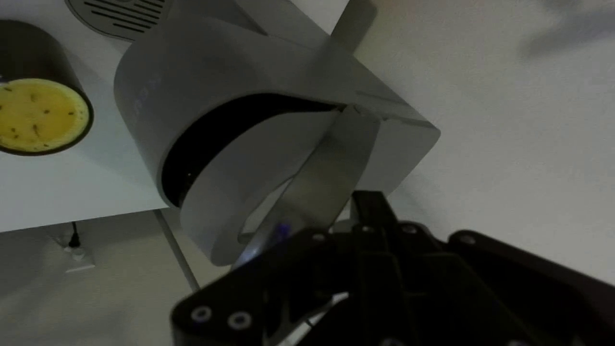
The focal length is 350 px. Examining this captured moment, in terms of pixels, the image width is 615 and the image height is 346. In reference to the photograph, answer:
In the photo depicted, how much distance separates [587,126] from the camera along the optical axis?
0.566 meters

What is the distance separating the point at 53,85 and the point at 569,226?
0.738m

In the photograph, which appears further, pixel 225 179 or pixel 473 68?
pixel 473 68

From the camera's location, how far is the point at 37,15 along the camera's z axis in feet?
1.194

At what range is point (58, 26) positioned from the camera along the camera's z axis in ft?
1.253

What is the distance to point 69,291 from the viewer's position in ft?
3.155

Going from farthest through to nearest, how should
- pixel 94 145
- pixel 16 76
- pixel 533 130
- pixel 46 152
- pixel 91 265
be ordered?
pixel 91 265 → pixel 533 130 → pixel 94 145 → pixel 46 152 → pixel 16 76

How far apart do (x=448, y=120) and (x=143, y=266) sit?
0.989 m

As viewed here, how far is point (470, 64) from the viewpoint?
68.3 cm

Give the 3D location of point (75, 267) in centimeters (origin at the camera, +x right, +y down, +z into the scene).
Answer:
(-66.6, 26.9, 101.4)

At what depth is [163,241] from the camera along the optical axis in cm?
122.7

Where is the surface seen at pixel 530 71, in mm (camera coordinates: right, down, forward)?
(389, -180, 617)

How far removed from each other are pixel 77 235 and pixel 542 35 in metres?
1.251

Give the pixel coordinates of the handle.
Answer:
(331, 168)

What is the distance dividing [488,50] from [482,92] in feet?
0.251

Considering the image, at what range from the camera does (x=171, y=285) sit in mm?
1122

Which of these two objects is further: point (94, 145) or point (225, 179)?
point (94, 145)

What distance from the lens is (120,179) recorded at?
0.597 meters
